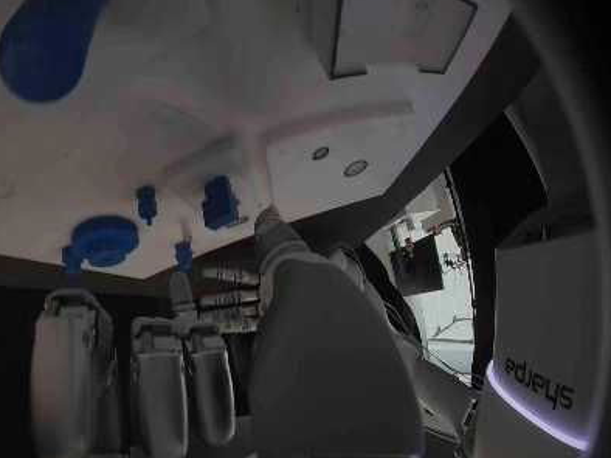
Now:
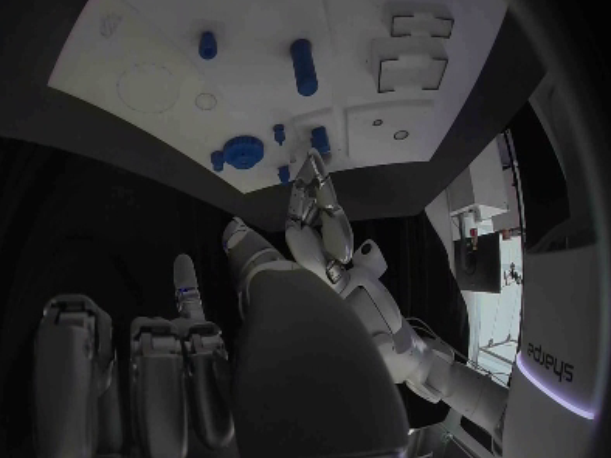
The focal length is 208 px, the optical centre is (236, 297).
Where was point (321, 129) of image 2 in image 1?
[221, 182]
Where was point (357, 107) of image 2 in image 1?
[284, 129]
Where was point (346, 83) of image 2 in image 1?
[258, 75]
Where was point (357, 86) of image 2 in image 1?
[282, 81]
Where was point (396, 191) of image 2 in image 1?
[335, 235]
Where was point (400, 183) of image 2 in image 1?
[342, 226]
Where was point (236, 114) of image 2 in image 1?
[61, 188]
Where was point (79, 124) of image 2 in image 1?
out of view
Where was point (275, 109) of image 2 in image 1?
[124, 163]
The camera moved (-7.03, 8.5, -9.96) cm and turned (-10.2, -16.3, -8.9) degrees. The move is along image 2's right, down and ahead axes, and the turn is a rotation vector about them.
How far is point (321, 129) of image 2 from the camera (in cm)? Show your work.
Match in image 1: (221, 182)
Lens distortion: too large to triangulate
Estimated depth ≈ 21.9 cm
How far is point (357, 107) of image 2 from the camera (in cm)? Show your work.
Match in image 1: (284, 129)
Lens distortion: too large to triangulate
Estimated depth ≈ 18.2 cm
